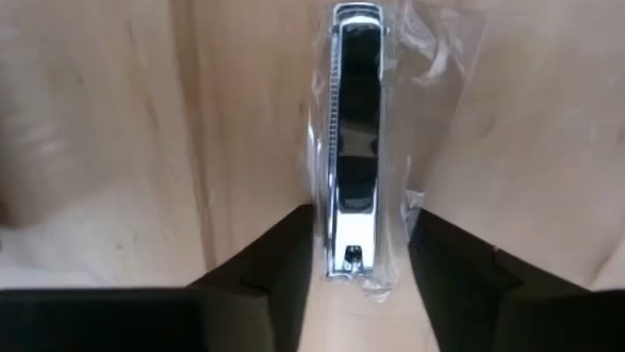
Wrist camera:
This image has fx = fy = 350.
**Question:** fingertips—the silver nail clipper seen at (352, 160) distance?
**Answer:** Something like 1.1 inches.

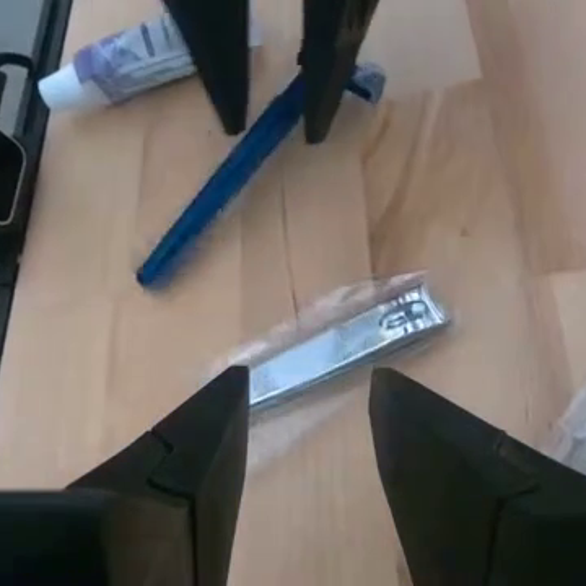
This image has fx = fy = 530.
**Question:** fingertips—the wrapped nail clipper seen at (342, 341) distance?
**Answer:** Something like 2.2 inches.

